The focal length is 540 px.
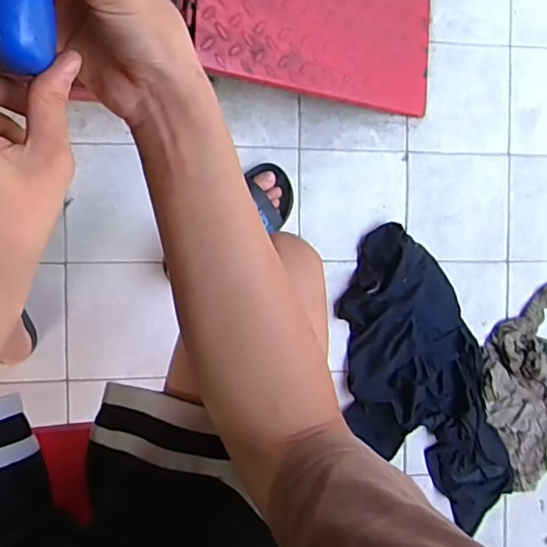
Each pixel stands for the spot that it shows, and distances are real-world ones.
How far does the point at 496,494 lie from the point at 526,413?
0.16 metres

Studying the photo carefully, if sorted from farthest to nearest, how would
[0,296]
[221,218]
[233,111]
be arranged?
1. [233,111]
2. [221,218]
3. [0,296]

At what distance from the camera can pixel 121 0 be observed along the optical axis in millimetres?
262

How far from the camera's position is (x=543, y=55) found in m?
1.01

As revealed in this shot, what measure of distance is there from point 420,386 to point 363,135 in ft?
1.51

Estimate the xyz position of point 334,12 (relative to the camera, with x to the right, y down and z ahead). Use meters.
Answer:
(0.098, -0.422, 0.876)

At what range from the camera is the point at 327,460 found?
12.92 inches

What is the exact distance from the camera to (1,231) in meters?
0.24

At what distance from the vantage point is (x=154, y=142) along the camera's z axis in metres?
0.32

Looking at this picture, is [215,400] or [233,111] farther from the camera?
[233,111]

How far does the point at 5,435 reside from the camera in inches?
20.05

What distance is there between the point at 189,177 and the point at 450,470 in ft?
2.90

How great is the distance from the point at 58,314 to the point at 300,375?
2.186 ft

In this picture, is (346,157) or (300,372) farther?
(346,157)

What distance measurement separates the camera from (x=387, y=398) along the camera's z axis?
95.9cm

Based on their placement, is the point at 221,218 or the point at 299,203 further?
the point at 299,203

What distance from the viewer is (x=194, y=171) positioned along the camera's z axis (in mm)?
317

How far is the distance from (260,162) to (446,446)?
614 millimetres

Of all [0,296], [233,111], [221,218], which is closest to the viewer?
[0,296]

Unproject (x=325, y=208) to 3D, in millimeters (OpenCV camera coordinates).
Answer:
(92, -116, 959)

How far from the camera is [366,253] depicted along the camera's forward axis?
3.169 feet

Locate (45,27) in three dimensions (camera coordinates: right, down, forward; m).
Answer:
(-0.106, -0.115, 0.250)

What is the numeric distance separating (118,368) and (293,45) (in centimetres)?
59.7
